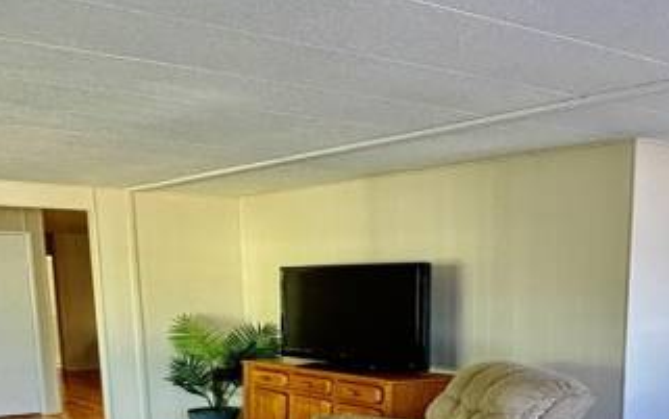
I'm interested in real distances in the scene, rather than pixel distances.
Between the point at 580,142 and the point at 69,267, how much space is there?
870 cm

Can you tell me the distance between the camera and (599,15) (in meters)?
2.00

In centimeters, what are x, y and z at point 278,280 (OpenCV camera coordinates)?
(-47, 68, 712)

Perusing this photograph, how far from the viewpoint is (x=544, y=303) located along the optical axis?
172 inches

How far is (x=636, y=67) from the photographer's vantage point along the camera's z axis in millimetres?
2491

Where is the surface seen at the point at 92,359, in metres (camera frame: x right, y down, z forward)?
(-3.30, 2.15, 11.25)

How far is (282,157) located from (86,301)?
6.91 meters

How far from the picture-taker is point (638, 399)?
3.92 meters

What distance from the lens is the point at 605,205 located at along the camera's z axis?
400 centimetres

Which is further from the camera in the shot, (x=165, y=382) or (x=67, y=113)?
(x=165, y=382)

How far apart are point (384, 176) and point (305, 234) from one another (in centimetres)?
128

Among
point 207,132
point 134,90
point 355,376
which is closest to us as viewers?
point 134,90

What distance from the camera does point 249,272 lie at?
7654 mm

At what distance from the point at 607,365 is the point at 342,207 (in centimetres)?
287

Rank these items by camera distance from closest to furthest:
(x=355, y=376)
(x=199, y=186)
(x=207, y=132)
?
(x=207, y=132) → (x=355, y=376) → (x=199, y=186)

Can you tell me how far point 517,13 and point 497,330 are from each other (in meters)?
3.09

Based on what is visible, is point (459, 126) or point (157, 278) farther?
point (157, 278)

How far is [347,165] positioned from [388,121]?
1.56 meters

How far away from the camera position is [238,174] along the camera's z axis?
5.91 m

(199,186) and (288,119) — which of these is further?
(199,186)

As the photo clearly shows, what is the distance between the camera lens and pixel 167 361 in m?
7.22

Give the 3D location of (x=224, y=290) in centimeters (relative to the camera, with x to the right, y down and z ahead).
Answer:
(-102, 82, 758)

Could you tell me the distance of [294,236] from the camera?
6872mm
